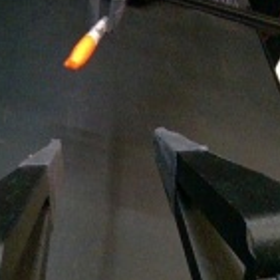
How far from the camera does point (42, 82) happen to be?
0.472 meters

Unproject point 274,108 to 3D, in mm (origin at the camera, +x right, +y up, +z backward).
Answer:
(240, 44, -587)

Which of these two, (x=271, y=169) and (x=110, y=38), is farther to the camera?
(x=110, y=38)

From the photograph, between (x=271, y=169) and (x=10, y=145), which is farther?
(x=271, y=169)

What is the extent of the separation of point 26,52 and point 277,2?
27.38 inches

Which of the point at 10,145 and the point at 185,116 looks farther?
the point at 185,116

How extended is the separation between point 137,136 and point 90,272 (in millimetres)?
172

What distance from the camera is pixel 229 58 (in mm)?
637

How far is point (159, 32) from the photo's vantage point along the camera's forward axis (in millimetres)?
625

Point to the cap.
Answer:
[84,46]

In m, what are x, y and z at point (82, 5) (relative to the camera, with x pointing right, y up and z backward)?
(-0.117, 0.206, -0.609)

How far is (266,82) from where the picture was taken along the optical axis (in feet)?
2.047

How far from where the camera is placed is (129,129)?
46.8 centimetres

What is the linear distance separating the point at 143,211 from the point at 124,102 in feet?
0.484

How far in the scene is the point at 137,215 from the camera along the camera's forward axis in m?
0.399

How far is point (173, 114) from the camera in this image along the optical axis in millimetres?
510

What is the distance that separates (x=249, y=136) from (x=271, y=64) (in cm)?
19.5

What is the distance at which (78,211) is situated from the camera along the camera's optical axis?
380 millimetres
